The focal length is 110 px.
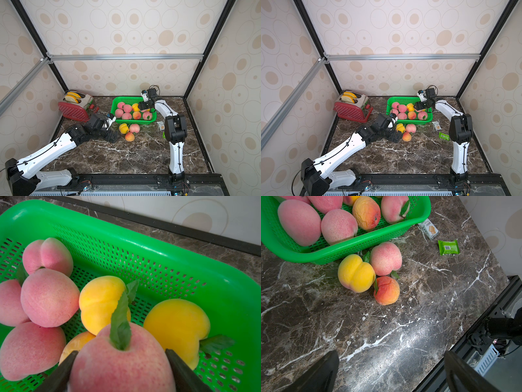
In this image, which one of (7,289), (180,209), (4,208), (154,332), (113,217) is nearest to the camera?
(154,332)

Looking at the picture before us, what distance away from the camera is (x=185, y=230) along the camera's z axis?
0.251 metres

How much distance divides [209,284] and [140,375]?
0.366ft

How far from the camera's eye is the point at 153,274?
153 millimetres

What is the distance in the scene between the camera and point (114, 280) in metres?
0.146

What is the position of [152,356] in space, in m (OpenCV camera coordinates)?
(0.014, 0.037, 0.072)

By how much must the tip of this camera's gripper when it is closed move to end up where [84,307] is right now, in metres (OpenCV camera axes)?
(-0.055, -0.033, 0.046)

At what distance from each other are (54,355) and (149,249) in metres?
0.187

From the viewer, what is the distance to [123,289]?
0.477 ft

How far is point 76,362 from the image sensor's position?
0.067 m

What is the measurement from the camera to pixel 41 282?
0.131 metres

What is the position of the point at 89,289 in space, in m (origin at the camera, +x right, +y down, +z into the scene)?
(-0.055, -0.006, 0.141)

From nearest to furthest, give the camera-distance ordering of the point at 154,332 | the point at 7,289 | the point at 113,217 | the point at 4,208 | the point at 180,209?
1. the point at 154,332
2. the point at 7,289
3. the point at 180,209
4. the point at 113,217
5. the point at 4,208

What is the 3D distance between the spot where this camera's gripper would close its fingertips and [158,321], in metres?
0.058

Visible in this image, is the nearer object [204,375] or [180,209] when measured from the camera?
[204,375]

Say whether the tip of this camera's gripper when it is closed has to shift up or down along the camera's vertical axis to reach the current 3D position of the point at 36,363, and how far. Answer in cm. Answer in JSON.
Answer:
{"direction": "down", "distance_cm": 3.5}

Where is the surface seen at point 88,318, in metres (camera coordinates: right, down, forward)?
(-0.055, 0.030, 0.139)

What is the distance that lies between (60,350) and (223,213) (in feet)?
1.165

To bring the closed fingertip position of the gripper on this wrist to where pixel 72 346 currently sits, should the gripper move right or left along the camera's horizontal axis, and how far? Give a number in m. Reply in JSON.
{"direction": "left", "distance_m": 0.071}

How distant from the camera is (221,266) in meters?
0.112

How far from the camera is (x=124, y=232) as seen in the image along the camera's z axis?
12.9 cm

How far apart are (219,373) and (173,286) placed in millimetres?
97

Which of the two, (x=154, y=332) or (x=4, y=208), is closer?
(x=154, y=332)

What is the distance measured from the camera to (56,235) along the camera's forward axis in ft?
0.627

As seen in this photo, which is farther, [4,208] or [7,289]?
[4,208]

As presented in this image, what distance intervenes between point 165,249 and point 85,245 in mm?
129

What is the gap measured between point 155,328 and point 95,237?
5.31 inches
